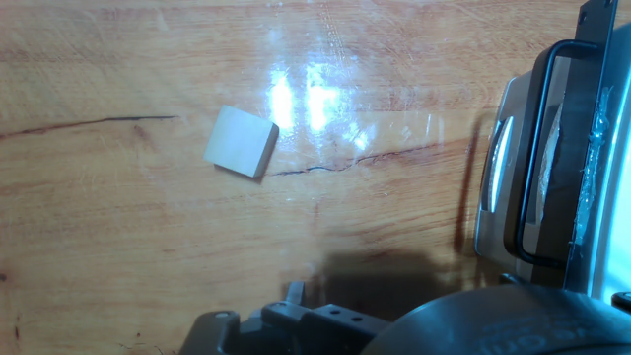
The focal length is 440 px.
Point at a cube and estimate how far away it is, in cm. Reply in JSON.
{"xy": [242, 141], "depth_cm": 37.6}
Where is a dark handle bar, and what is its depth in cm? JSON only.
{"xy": [538, 118], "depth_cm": 25.8}
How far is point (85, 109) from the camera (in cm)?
42.5
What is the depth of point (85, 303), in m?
0.429
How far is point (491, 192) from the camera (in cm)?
39.0
